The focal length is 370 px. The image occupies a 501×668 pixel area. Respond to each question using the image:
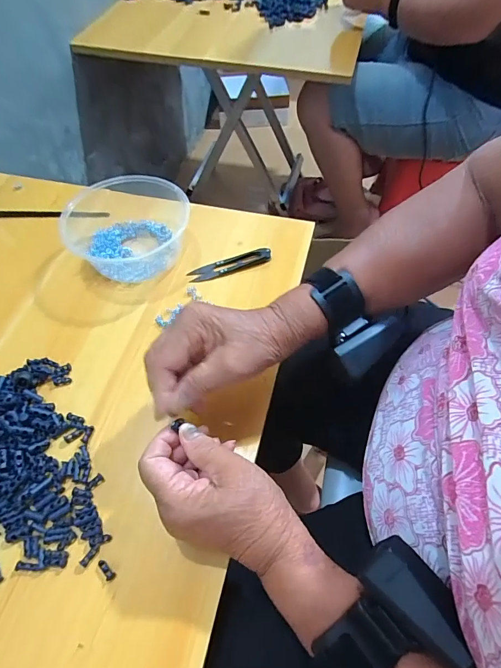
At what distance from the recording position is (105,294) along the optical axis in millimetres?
439

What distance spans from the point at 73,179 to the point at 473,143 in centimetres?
94.8

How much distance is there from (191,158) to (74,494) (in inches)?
59.37

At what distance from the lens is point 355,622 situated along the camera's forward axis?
20.3 cm

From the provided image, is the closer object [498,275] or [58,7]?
[498,275]

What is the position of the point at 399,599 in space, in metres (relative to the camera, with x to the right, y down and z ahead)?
(0.086, 0.155, 0.196)

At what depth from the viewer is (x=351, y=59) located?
103.0 cm

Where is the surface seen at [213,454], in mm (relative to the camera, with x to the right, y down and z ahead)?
(-27, 92, 267)

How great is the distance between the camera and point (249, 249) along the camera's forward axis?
0.479 meters

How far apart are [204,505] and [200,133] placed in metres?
1.585

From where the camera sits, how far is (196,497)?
0.797 feet

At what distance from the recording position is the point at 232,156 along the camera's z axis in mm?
1487

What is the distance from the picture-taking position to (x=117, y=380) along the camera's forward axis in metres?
0.376

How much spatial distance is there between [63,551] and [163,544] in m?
0.080

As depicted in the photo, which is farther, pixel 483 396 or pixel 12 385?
pixel 12 385

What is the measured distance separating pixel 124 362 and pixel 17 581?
0.207 metres

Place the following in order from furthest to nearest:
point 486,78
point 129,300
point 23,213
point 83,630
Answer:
point 486,78 > point 23,213 > point 129,300 > point 83,630

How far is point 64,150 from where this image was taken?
861 mm

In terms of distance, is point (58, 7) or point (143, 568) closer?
point (143, 568)

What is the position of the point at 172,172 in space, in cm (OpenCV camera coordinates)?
(-27.9, -55.8, 140.5)

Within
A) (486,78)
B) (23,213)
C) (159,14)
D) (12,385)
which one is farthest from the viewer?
(159,14)

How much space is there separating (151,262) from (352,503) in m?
0.366

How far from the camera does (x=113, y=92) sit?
967mm
